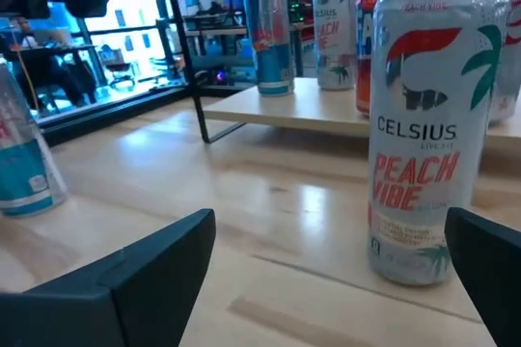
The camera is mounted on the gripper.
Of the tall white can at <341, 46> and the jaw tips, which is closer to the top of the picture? The tall white can at <341, 46>
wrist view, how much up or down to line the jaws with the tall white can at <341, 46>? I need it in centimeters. 7.0 centimetres up
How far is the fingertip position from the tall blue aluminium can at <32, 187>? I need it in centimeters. Roughly 30.5 centimetres
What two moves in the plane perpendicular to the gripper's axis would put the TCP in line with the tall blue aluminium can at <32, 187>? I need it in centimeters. 25.6 centimetres left and 5.0 centimetres down
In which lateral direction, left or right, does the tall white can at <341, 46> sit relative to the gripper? Right
